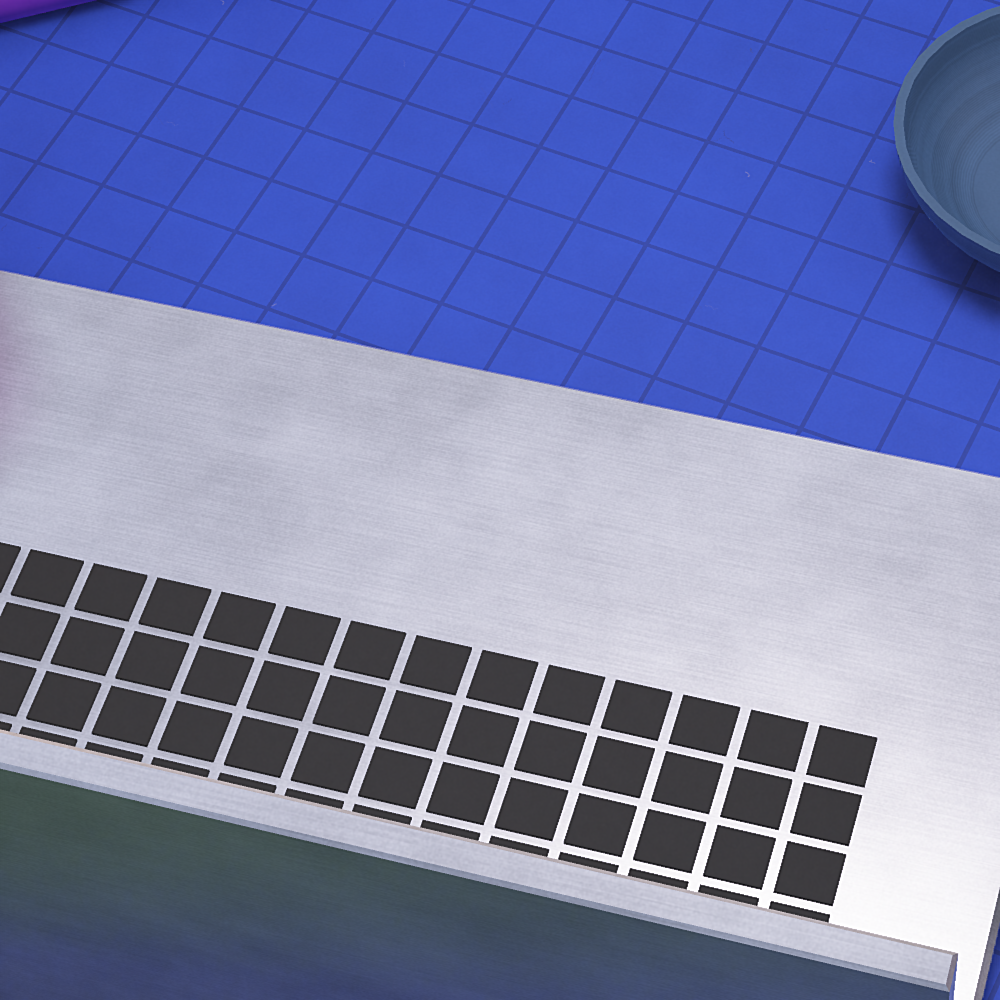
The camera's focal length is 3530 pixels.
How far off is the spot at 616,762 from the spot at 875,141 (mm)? ~253 millimetres
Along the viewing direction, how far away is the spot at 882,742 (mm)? ~953 millimetres
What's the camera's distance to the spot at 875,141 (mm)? ~1102 millimetres
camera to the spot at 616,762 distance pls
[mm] ~950 millimetres
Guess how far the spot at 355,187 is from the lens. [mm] ~1096 millimetres
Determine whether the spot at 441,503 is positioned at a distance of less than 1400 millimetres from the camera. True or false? true
